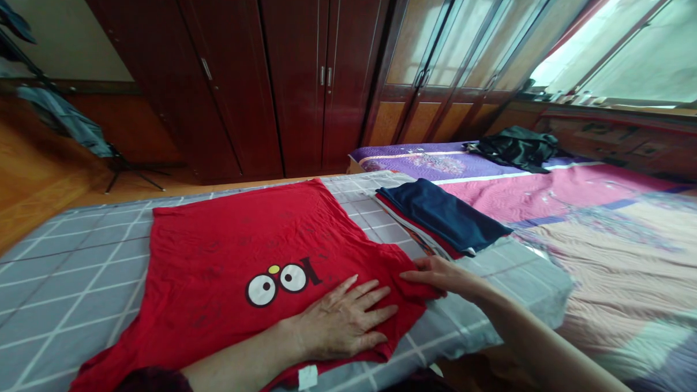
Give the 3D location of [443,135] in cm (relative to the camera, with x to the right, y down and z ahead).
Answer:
(96.3, -83.0, 194.1)

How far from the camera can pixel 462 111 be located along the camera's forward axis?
1767 mm

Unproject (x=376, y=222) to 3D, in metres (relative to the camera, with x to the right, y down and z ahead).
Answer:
(0.068, 0.088, 0.459)

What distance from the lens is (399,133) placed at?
5.812 feet

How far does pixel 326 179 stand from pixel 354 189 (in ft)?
0.361

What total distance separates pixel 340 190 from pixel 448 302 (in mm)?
398

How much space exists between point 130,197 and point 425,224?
233.3 centimetres

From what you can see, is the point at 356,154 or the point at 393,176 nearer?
the point at 393,176

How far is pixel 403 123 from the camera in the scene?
5.487 ft

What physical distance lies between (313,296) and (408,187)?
1.379ft

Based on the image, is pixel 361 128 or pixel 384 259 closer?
pixel 384 259

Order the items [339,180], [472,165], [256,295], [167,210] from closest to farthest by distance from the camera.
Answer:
[256,295] → [167,210] → [339,180] → [472,165]

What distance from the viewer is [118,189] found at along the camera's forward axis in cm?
134.6

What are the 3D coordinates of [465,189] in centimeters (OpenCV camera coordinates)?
(59.2, -4.2, 99.2)

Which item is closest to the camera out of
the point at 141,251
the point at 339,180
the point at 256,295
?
the point at 256,295

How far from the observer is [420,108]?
1600 millimetres

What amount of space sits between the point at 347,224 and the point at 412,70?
64.81 inches

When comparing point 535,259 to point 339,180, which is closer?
point 535,259

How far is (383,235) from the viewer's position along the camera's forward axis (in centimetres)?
43.0

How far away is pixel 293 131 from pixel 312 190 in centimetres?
116.0

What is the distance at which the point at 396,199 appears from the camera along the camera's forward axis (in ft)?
1.658

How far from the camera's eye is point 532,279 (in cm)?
38.1

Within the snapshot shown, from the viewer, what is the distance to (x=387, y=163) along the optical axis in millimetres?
1149
